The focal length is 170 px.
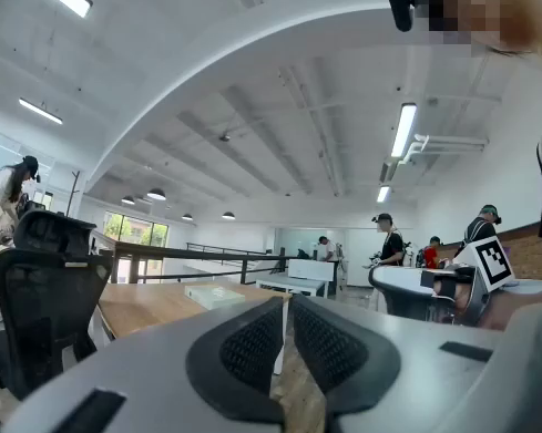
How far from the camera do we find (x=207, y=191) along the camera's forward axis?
7.720 m

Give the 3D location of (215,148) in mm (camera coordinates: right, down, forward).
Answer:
(-1639, -1959, 4649)

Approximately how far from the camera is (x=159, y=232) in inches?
305.66

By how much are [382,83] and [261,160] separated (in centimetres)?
390.5

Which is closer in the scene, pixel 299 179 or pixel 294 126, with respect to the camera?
pixel 294 126

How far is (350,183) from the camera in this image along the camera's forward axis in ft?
17.035

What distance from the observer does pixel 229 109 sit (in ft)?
10.278

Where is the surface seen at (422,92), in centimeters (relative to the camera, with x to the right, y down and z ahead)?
(202.0, -170.6, 142.7)

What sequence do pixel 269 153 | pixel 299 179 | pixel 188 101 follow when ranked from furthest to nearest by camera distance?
pixel 299 179 → pixel 269 153 → pixel 188 101

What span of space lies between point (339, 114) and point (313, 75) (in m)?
0.966

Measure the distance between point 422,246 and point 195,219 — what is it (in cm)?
1038.2

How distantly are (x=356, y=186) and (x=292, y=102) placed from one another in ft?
13.195

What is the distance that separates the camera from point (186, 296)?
100.0 cm

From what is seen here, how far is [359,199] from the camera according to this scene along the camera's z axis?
19.603 ft

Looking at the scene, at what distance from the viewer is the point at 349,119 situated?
104.92 inches

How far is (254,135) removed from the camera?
395.2cm

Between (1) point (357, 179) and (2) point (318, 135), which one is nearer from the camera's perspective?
(2) point (318, 135)

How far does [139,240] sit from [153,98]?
26.078ft

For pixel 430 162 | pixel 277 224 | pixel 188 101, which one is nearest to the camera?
pixel 188 101

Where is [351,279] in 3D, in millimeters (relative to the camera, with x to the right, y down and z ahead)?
(3003, 2412, 5694)

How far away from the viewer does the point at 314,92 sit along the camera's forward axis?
7.066 feet

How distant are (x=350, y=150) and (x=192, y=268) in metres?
9.329

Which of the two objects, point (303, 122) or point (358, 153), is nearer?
point (303, 122)
